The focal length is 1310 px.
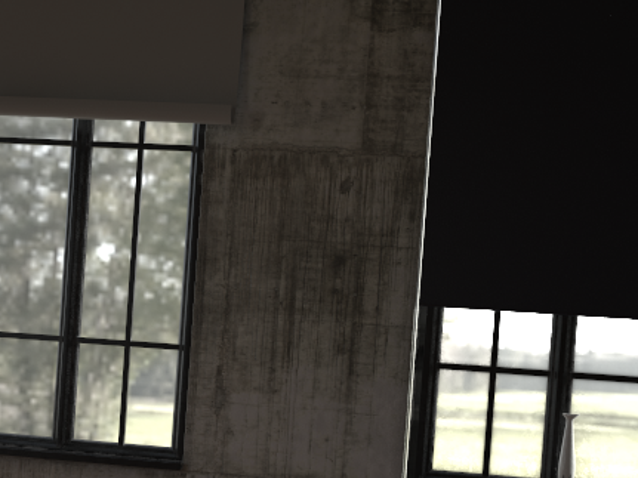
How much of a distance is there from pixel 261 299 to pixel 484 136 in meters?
1.38

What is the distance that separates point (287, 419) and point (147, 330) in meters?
0.91

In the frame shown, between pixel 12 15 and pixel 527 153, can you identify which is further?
pixel 12 15

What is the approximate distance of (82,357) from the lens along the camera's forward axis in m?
6.94

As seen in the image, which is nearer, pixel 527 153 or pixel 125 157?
pixel 527 153

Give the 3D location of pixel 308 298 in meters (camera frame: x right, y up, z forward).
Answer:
(-0.05, -0.30, 6.65)

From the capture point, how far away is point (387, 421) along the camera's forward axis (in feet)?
21.4

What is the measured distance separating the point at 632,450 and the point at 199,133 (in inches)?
107

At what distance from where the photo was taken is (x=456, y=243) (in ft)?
21.5

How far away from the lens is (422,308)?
6.63 meters

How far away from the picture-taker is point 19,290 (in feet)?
23.1

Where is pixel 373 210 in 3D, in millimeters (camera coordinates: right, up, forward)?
(275, 137, 6630)

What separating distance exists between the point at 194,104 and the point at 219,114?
142 millimetres

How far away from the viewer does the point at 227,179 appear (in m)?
6.79

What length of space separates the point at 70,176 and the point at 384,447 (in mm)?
2203

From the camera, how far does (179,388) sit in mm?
6808

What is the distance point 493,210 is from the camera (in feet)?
21.5

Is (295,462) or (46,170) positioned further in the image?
(46,170)

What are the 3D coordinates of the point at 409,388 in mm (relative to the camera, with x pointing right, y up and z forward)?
(452, -745, 6520)

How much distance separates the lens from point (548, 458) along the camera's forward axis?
643cm

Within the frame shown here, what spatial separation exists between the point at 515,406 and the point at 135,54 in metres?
2.65
